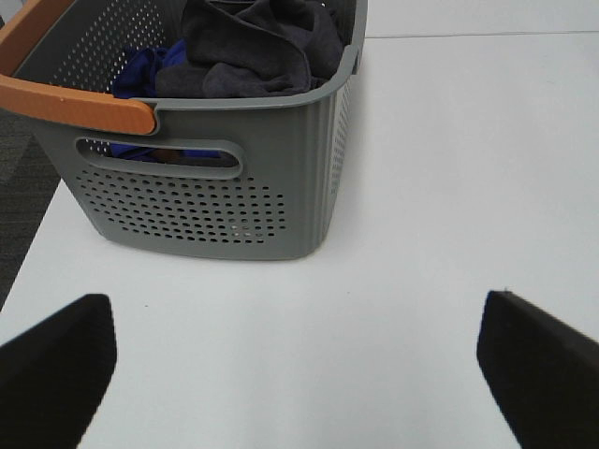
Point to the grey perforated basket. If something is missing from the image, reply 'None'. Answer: (211, 200)
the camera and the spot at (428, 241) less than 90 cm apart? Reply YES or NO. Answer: YES
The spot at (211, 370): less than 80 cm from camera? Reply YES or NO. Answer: YES
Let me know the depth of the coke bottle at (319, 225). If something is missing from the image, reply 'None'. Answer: None
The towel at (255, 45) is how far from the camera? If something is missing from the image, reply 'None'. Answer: Roughly 45.1 cm from the viewpoint.
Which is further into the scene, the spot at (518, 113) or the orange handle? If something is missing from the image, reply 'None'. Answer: The spot at (518, 113), by depth.
